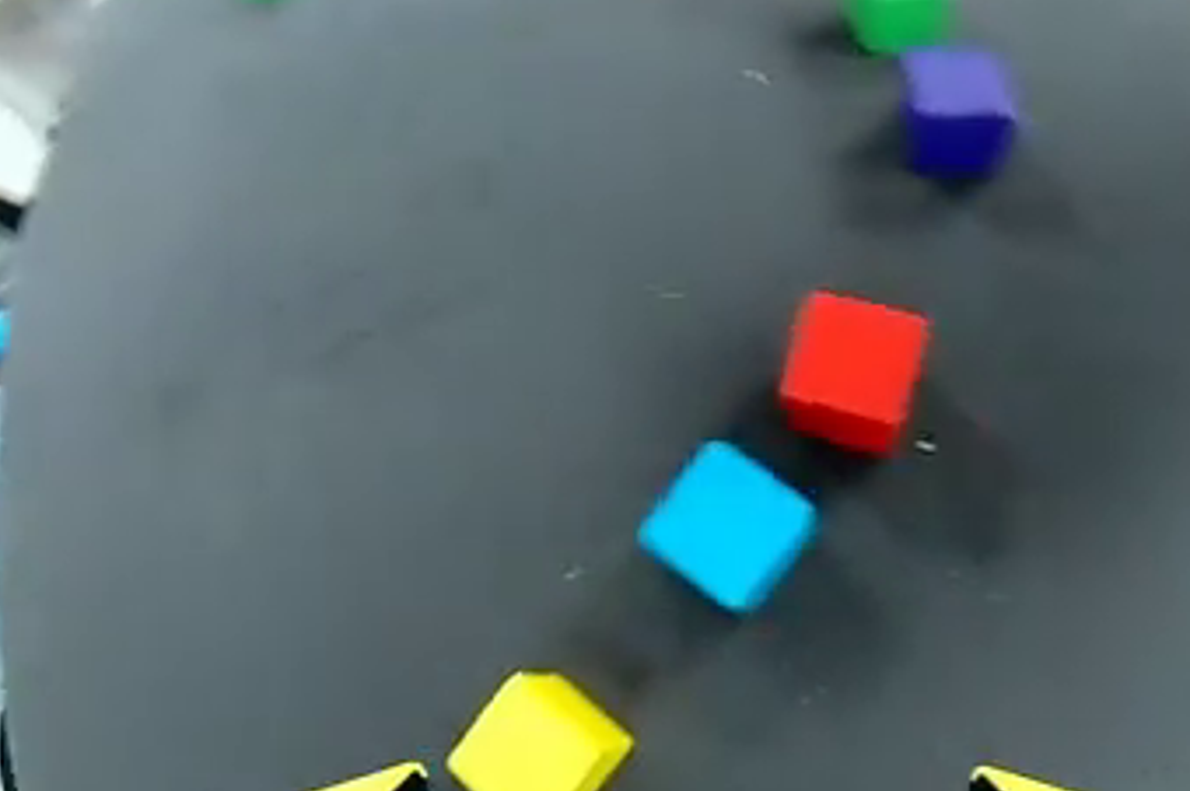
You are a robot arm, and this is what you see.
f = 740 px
Would the blue cube at pixel column 726, row 526 be narrow enough for fingers opened to 2 centimeters? (Y/N) N
Does the blue cube at pixel column 726, row 526 appear to the left or to the right of the yellow cube at pixel column 540, row 747 in the frame? right
Locate the yellow cube at pixel column 540, row 747 first; is the red cube at pixel column 852, row 351 on its left or right side in the image? right
